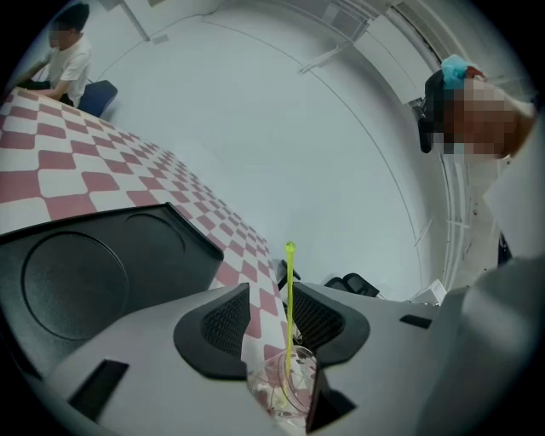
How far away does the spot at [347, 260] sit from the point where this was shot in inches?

43.4 inches

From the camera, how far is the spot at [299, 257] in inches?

40.4 inches

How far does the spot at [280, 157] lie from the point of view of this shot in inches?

34.4 inches

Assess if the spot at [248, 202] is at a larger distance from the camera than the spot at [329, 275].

No

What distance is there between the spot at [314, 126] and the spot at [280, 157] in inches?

15.6 inches

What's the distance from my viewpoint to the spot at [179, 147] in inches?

29.9 inches

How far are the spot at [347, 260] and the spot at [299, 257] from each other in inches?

20.3 inches

